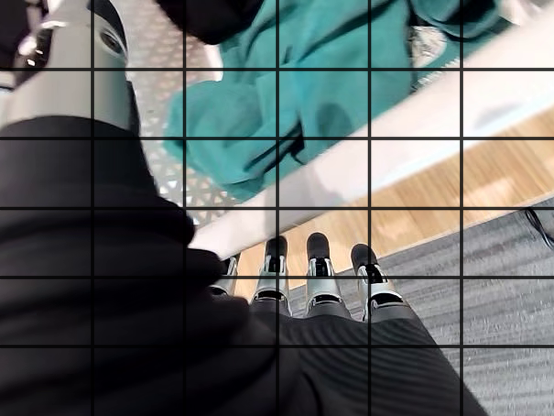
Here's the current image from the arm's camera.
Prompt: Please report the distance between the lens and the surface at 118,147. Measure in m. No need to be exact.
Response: about 0.06 meters

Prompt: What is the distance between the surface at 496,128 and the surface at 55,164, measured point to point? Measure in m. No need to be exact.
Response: about 0.11 meters

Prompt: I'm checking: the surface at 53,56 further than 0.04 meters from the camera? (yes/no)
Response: yes

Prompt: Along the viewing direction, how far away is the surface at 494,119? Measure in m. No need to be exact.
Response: about 0.08 meters

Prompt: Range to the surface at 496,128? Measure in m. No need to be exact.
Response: about 0.08 meters

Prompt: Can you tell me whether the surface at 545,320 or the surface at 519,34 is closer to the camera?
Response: the surface at 519,34

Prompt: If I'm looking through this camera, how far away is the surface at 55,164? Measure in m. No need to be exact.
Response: about 0.05 meters

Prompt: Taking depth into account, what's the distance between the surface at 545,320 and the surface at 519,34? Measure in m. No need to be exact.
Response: about 0.67 meters

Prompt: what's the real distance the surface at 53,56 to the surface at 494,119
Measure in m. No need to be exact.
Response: about 0.12 meters

